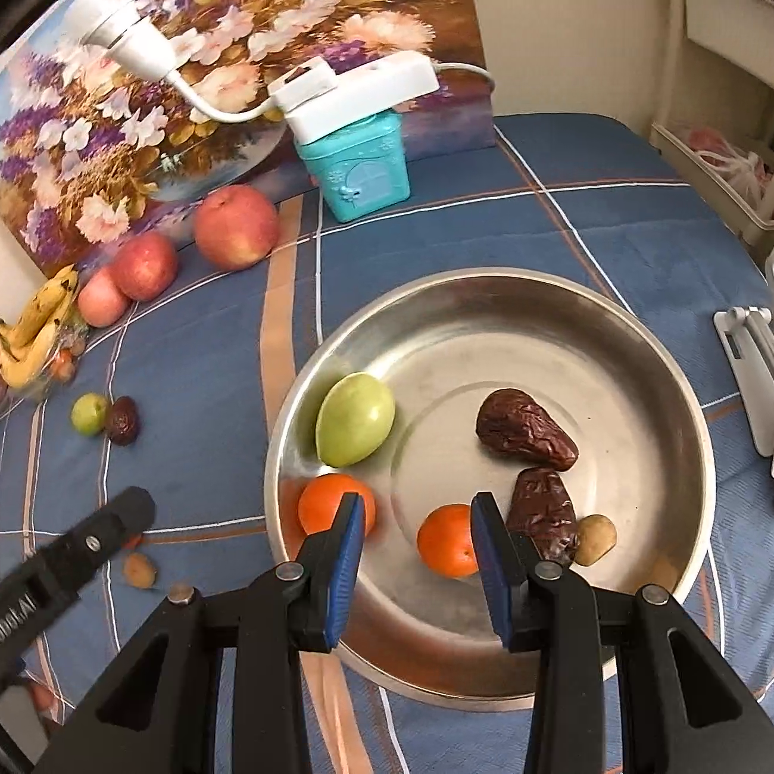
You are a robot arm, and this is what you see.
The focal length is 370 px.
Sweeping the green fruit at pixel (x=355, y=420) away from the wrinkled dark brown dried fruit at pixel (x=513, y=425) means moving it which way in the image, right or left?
left
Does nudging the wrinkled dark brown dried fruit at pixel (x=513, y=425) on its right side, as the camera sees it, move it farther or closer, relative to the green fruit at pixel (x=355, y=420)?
closer
